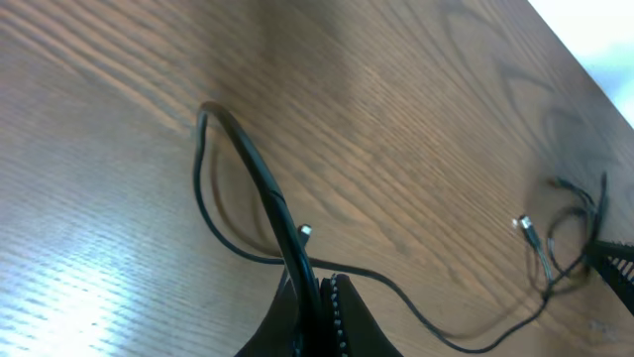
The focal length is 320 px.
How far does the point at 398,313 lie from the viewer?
1.095 feet

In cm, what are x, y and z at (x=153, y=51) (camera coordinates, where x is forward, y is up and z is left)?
(23.3, 9.3, 12.1)

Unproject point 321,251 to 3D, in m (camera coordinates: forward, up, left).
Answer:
(0.294, -0.066, -0.002)

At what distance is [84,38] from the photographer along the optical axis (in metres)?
0.216

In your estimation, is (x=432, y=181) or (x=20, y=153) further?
(x=432, y=181)

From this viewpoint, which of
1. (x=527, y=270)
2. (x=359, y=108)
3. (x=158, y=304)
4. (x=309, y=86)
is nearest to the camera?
(x=158, y=304)

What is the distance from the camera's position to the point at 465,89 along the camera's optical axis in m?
0.357

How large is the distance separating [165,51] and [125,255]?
0.499 feet

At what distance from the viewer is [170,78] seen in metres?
0.238

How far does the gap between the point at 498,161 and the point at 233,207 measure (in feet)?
1.032

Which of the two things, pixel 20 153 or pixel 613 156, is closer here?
pixel 20 153

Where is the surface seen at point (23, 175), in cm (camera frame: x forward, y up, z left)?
(20.6, 0.3, 19.1)

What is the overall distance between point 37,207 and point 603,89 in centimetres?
67.1

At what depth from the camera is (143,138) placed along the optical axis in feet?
0.763

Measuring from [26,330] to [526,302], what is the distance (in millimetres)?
514

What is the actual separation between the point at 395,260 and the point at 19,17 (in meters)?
0.349

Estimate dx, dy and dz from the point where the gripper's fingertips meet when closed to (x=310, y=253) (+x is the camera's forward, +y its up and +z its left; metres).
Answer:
(0.195, -0.033, 0.007)

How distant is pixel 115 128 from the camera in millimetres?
225

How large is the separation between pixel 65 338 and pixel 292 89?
0.810ft

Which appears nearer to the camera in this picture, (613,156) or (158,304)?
(158,304)

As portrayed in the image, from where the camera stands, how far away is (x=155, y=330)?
0.792 feet

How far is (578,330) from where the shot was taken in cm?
47.0

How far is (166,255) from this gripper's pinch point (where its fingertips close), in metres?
0.188

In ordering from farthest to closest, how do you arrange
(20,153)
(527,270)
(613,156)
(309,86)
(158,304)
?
(613,156) → (527,270) → (309,86) → (158,304) → (20,153)

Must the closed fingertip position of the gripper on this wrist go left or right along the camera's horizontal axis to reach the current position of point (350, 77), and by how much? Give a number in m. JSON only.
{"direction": "right", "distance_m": 0.030}

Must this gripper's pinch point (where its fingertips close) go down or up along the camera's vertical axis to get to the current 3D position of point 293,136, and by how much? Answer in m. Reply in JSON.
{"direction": "up", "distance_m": 0.071}

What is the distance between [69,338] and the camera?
0.722 feet
